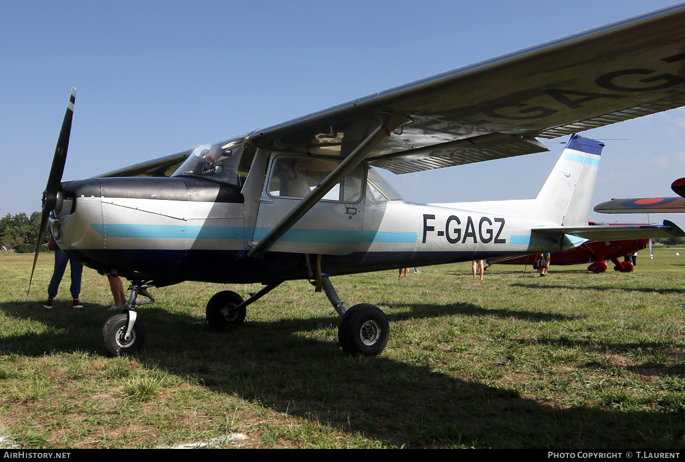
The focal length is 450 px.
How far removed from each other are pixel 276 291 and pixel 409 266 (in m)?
5.48

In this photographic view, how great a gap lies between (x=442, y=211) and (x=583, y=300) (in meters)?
4.79

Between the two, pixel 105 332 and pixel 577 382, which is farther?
pixel 105 332

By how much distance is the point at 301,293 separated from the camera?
34.7 feet

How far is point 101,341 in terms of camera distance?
181 inches

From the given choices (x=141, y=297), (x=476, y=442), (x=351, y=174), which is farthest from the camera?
(x=141, y=297)

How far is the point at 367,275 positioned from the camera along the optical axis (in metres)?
17.6

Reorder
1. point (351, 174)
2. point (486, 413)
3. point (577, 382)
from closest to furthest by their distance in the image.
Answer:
1. point (486, 413)
2. point (577, 382)
3. point (351, 174)

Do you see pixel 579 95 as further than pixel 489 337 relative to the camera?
No

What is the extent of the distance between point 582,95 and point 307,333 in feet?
14.1

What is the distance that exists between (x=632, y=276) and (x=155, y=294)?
17379 mm

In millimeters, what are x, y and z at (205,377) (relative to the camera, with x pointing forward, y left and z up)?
(4090, 1242, -1322)

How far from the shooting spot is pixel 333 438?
9.23 ft

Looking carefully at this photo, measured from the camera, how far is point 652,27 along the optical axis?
104 inches

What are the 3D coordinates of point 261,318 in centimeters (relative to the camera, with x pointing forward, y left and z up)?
(728, 130, -141)

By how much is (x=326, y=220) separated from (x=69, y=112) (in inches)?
112

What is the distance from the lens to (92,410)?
3.25m

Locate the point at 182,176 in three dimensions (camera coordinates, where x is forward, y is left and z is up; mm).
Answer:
(5164, 1822, 626)

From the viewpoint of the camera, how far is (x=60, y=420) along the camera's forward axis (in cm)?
308

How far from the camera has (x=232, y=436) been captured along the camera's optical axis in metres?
2.86

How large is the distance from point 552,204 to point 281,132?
5.57 m

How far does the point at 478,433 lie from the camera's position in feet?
9.38
